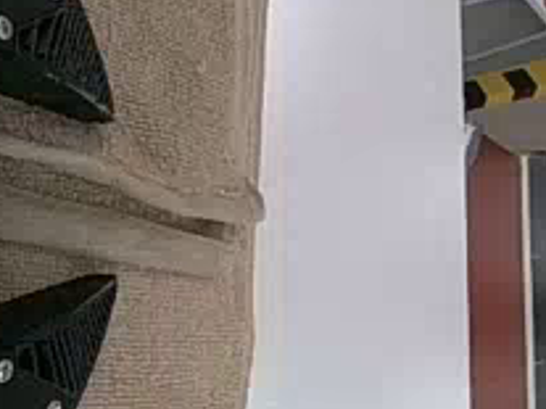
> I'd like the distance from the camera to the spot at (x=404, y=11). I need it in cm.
39.4 centimetres.
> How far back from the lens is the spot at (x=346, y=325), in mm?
312 millimetres.
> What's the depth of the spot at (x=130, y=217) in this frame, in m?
0.212 metres.
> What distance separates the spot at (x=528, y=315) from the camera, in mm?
2710 millimetres.
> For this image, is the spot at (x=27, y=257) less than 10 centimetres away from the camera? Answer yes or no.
No.
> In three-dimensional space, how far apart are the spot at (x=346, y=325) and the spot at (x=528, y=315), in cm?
272.7 centimetres.
